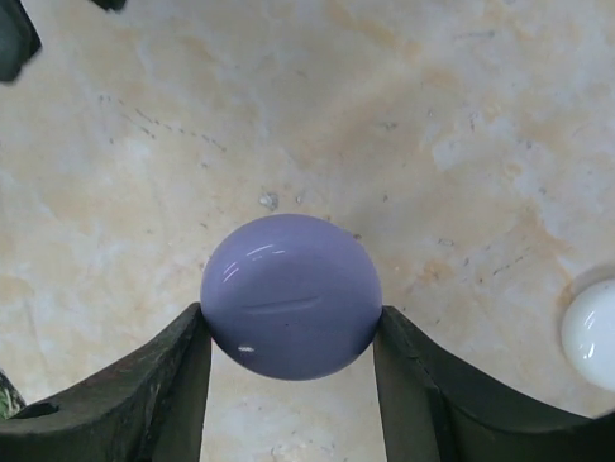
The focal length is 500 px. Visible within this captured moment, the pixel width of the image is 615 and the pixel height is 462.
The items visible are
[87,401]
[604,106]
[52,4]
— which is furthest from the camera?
[52,4]

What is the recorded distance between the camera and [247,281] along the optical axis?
4.87 inches

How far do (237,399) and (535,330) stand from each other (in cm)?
14.6

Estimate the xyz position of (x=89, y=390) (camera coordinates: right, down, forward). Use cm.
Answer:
(-3.8, 2.8, 8.5)

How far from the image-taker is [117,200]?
0.804ft

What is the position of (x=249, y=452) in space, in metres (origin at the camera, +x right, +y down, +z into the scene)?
(-0.028, 0.109, 0.241)

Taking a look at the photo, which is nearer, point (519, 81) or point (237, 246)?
point (237, 246)

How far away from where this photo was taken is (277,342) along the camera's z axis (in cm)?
12.9

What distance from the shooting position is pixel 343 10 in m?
0.23

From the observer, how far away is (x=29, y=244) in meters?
0.25

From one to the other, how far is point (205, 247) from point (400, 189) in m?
0.10

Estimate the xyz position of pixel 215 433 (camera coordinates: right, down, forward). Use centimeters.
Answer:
(-4.6, 10.0, 24.2)

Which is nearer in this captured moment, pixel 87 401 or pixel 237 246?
pixel 87 401

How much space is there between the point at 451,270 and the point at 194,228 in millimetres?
124

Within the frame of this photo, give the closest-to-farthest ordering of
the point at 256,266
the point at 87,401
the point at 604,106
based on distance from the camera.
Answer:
1. the point at 87,401
2. the point at 256,266
3. the point at 604,106

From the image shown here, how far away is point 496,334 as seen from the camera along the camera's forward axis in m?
0.23

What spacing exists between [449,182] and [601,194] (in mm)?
68

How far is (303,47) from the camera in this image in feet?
0.77

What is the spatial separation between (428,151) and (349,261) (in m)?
0.12

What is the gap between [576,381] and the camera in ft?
0.74

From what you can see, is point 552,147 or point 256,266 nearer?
point 256,266

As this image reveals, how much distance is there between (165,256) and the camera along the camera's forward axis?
9.57 inches

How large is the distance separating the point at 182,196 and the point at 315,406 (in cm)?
12.0
